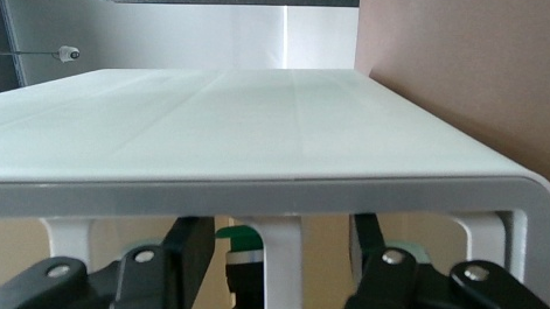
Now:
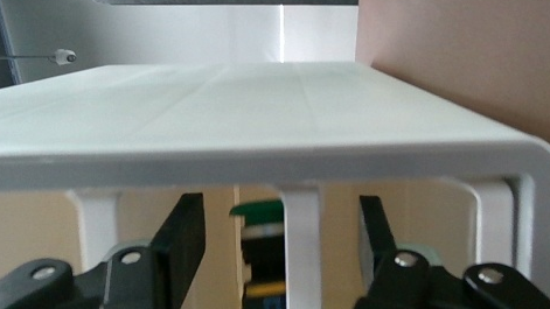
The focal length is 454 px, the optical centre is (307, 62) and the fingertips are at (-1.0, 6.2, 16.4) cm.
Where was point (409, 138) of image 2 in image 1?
[396, 169]
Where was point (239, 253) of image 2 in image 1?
[225, 278]
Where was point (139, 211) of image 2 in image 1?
[113, 238]
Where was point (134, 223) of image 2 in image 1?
[108, 249]
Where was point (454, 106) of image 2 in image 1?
[448, 129]
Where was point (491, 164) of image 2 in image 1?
[482, 199]
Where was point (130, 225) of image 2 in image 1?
[103, 252]
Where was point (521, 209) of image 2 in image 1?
[513, 246]
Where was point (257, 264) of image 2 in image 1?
[242, 292]
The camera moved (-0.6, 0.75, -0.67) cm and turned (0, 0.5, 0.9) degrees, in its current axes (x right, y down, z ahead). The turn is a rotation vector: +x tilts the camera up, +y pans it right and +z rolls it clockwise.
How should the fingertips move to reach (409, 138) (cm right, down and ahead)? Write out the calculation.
Match in image 1: (396, 169)
Lens distortion: small
Corrected for the turn = (396, 169) rotated by (0, -0.5, -0.9) degrees = (394, 167)
Disparity in y = 167 − 138 = 29 px
Pixels from centre = 167 − 62 = 105 px
Depth = (focal length × move down − pixels from centre × move ahead) / disparity = (454 × 0.75 − 105 × (-0.67)) / 29 = (340.5 − (-70.35)) / 29 = 410.85 / 29 = 14.2 cm
Right of the camera = (x − centre x) × depth / focal length = (409 − 307) × 14.2 / 454 = 3.2 cm
Down from the camera = (y − centre y) × depth / focal length = (138 − 62) × 14.2 / 454 = 2.4 cm
From the fingertips = (right, down, depth) − fingertips = (3.2, 2.4, 14.2) − (-1.0, 6.2, 16.4) = (4.2, -3.8, -2.2) cm
If I closed now, would that point be between the fingertips? no
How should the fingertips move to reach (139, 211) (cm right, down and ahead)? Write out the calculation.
Match in image 1: (113, 238)
Lens distortion: small
Corrected for the turn = (113, 238) rotated by (0, -0.5, -0.9) degrees = (111, 242)
Disparity in y = 242 − 211 = 31 px
Pixels from centre = 242 − 62 = 180 px
Depth = (focal length × move down − pixels from centre × move ahead) / disparity = (454 × 0.75 − 180 × (-0.67)) / 31 = (340.5 − (-120.6)) / 31 = 461.1 / 31 = 14.9 cm
Right of the camera = (x − centre x) × depth / focal length = (139 − 307) × 14.9 / 454 = -5.5 cm
Down from the camera = (y − centre y) × depth / focal length = (211 − 62) × 14.9 / 454 = 4.9 cm
From the fingertips = (right, down, depth) − fingertips = (-5.5, 4.9, 14.9) − (-1.0, 6.2, 16.4) = (-4.5, -1.3, -1.5) cm
If I closed now, would that point be between the fingertips? maybe
